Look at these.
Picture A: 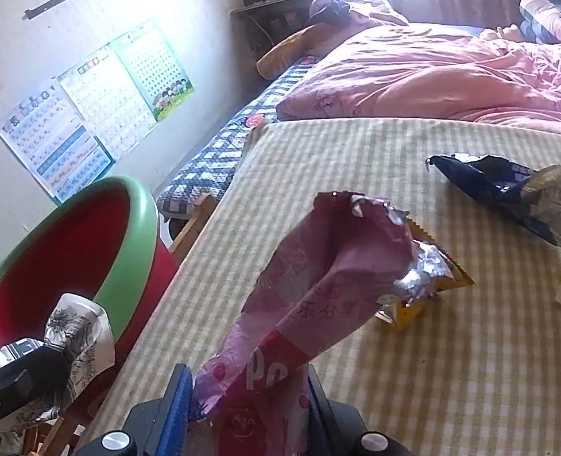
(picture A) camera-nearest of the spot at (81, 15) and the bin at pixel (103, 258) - the bin at pixel (103, 258)
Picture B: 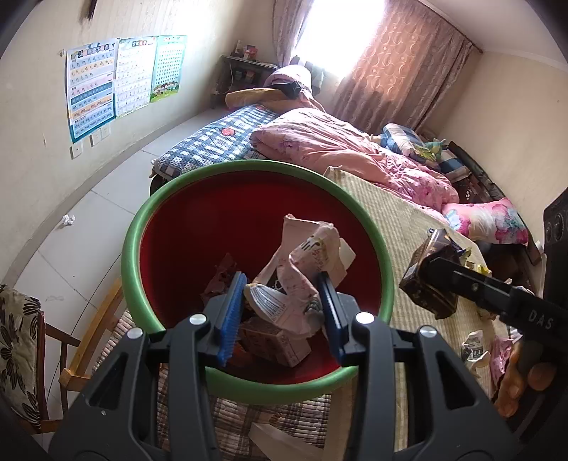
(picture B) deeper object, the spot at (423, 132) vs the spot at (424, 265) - the spot at (423, 132)
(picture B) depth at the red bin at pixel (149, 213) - 151mm
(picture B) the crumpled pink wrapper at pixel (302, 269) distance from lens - 108mm
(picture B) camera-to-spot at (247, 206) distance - 264mm
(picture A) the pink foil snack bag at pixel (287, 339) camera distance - 87mm
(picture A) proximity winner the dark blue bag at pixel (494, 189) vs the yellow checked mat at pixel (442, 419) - the yellow checked mat
